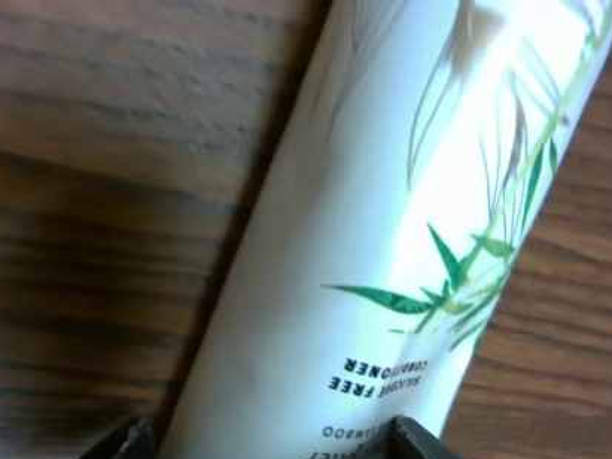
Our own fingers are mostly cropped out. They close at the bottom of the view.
Query: To get the tool pointing straight at the white tube near (448, 81), which way do I go and by how much in cm?
Result: right 2.7cm, up 6.6cm
